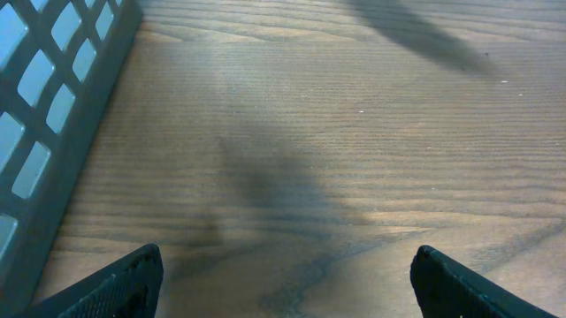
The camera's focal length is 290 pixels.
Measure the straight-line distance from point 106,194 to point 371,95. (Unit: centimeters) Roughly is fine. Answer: That's roughly 21 centimeters.
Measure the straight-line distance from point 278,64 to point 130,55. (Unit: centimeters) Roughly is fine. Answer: That's roughly 13 centimeters.
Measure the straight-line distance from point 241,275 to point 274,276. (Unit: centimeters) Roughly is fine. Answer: That's roughly 2 centimeters.
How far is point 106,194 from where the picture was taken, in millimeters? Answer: 184 millimeters.
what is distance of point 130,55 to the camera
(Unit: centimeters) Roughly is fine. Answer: The camera is 24 centimeters from point 130,55.
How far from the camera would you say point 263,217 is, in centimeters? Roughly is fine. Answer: About 19 centimeters from the camera.
